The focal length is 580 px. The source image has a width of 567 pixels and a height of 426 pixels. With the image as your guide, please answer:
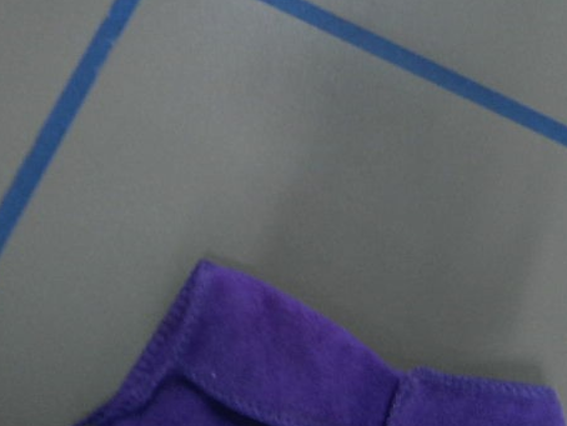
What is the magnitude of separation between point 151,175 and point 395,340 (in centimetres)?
12.9

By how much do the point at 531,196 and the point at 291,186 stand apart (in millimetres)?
116

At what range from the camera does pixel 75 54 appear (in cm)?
25.1

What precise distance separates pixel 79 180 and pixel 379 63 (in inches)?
5.76

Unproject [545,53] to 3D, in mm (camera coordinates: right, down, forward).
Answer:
(131, -80, 288)

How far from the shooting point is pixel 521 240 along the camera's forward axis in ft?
0.893

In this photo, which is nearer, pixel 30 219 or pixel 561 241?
pixel 30 219

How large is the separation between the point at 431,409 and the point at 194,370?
9.8 centimetres

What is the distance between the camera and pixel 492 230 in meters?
0.271

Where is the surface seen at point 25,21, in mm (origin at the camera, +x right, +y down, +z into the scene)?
(-112, -83, 250)

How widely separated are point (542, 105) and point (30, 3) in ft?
0.798

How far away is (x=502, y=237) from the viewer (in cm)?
27.1

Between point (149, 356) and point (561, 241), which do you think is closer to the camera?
point (149, 356)

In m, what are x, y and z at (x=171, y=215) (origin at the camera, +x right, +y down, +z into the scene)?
(-0.048, 0.001, 0.249)

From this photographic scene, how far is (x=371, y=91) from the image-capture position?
27.1cm

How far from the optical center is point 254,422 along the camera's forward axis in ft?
0.756

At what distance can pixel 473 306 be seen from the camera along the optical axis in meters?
0.264

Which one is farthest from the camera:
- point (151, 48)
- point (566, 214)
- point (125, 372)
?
point (566, 214)

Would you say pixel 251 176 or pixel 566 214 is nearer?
pixel 251 176

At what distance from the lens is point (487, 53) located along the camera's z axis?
283 mm

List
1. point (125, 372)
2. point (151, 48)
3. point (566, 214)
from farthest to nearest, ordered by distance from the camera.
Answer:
point (566, 214) > point (151, 48) > point (125, 372)

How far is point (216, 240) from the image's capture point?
250 millimetres

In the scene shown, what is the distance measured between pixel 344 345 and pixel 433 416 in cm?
4.7
